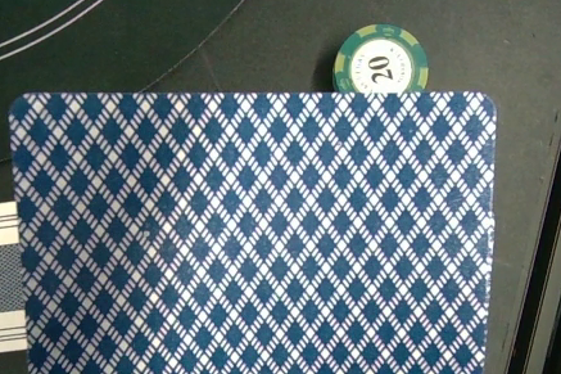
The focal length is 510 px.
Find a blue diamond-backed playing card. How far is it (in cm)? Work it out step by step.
Pixel: (257, 269)
Opposite edges: (26, 307), (487, 307)
Size in the image = 487 − 26 = 461 px
Actual size ≈ 6.1 cm
Depth = focal length × actual size ÷ size in the image = 510 × 6.1 ÷ 461 = 6.7 cm
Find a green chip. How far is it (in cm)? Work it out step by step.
Pixel: (383, 61)
Opposite edges: (336, 59), (426, 59)
Size in the image = 426 − 336 = 90 px
Actual size ≈ 3.8 cm
Depth = focal length × actual size ÷ size in the image = 510 × 3.8 ÷ 90 = 21.5 cm
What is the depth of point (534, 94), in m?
0.231
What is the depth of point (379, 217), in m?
0.066
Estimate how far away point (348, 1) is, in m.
0.231
